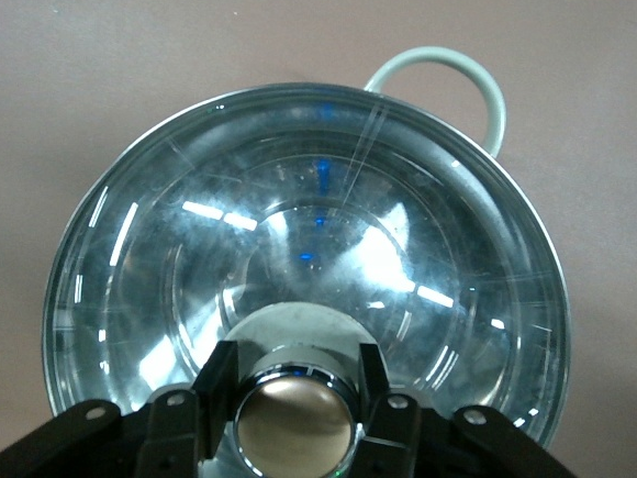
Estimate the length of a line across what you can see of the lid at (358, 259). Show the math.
True size ≈ 23.6 cm
Opposite edges: (64, 240), (560, 272)
Apparent size = √((560 - 64)² + (272 - 240)²) = 497 px
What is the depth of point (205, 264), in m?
0.260
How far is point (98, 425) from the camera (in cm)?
10.2
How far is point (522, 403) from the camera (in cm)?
21.9
